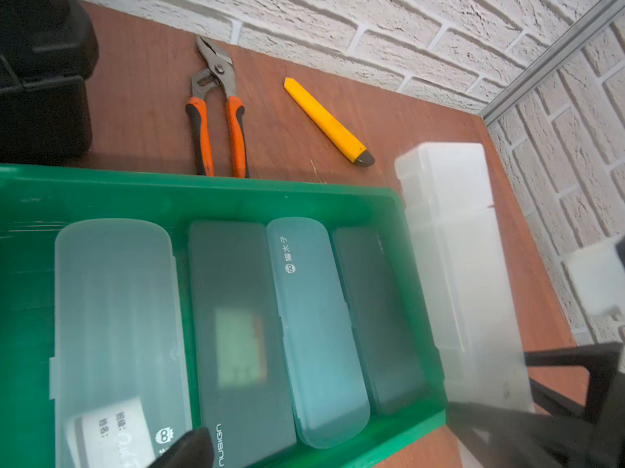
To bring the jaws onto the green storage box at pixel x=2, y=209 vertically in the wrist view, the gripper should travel three centimetres up.
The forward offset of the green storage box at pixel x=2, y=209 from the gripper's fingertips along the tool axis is thirteen centimetres.
